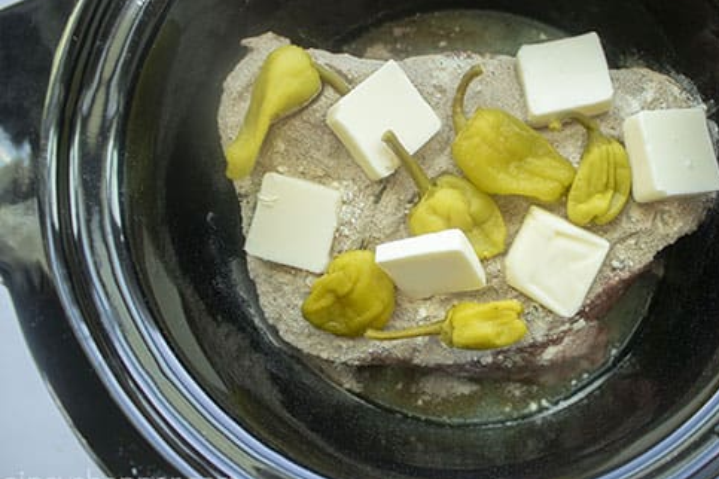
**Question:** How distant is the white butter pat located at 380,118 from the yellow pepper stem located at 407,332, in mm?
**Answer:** Around 82 mm.

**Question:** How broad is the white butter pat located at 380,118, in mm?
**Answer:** Around 34 mm.

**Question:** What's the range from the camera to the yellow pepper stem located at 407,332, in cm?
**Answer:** Around 50.3 cm.

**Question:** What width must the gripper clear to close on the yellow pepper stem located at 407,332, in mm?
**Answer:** Around 3 mm.

